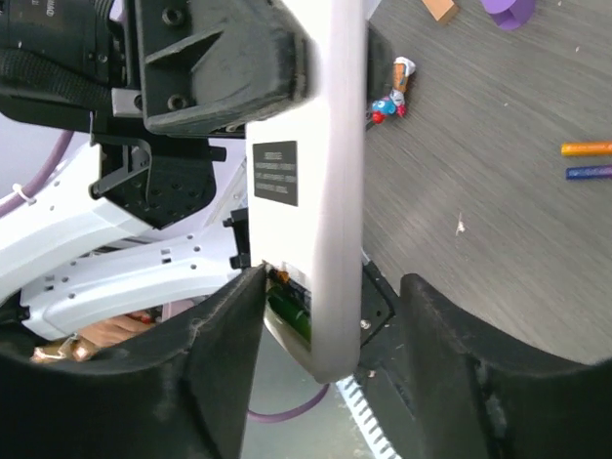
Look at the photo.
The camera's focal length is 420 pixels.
Question: Let me know the depth of the spot at pixel column 502, row 298. Use inches. Tell me briefly.
Answer: Depth: 14.2 inches.

Question: Does the spot at pixel column 378, row 296 or the spot at pixel column 262, row 26 sit farther from the camera? Answer in a sentence.
Answer: The farther one is the spot at pixel column 378, row 296.

Question: Taking the spot at pixel column 444, row 439 as the reference, how far behind it is the spot at pixel column 152, row 177 in depth, in inches? Tell me briefly.
Answer: About 7.3 inches.

Question: Seen from the camera, which is farther off, the spot at pixel column 258, row 258 or the spot at pixel column 198, row 353? Answer in a sentence.
Answer: It would be the spot at pixel column 258, row 258.

Question: Kindly provide the distance between the spot at pixel column 444, row 439 and the spot at pixel column 152, row 177. Use inches. Answer in a sentence.
Answer: The distance is about 9.3 inches.

Question: What's the spatial distance between the spot at pixel column 258, row 258 and the spot at pixel column 502, row 298, in inches? Answer in a sentence.
Answer: I'd say 11.5 inches.

